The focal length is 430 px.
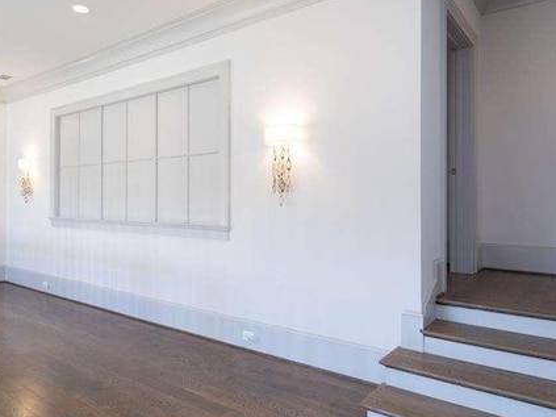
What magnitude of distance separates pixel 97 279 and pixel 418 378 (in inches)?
161

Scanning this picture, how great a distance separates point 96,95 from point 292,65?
2995mm

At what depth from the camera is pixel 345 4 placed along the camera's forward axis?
3.31m

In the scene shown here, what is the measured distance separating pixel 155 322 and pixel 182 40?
117 inches

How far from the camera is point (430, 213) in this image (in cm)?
309

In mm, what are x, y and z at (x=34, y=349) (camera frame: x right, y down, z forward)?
(-2182, 1263, 3720)

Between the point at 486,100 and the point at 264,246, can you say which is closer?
the point at 264,246

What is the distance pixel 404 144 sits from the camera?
3004mm

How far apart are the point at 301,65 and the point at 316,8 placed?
438 mm

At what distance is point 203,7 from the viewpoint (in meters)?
3.98

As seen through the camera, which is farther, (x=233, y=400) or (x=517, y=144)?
(x=517, y=144)

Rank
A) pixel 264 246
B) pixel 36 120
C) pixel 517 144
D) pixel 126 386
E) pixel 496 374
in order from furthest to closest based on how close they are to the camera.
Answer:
1. pixel 36 120
2. pixel 517 144
3. pixel 264 246
4. pixel 126 386
5. pixel 496 374

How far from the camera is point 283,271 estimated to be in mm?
3611

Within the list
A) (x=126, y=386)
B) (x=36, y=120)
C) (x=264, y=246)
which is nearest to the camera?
(x=126, y=386)

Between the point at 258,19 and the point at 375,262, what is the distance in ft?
7.66

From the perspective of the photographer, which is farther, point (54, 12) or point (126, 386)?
point (54, 12)

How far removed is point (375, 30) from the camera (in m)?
3.16

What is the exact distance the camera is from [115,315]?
488 centimetres

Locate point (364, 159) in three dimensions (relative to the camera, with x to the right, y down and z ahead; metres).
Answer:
(0.64, -0.35, 3.19)

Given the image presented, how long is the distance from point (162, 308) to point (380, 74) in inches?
124

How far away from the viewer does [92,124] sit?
547 cm

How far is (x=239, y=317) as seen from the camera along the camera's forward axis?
3875 millimetres

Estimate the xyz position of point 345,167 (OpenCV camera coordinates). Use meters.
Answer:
(0.51, -0.31, 3.28)
